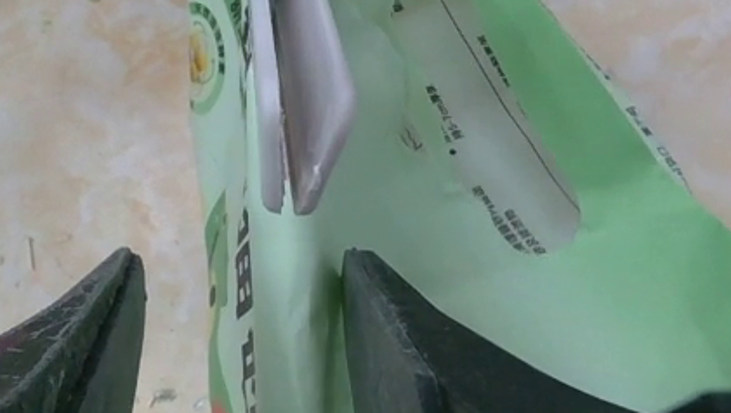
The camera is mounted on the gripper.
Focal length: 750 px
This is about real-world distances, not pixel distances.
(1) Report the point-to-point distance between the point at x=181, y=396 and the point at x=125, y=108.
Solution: about 5.4 inches
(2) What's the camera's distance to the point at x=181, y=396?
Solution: about 11.6 inches
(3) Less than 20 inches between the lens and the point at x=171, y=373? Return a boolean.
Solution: true
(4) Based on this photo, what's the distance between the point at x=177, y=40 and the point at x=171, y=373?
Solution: about 6.4 inches
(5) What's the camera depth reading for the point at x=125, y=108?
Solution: about 13.6 inches
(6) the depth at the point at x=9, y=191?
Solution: about 12.9 inches
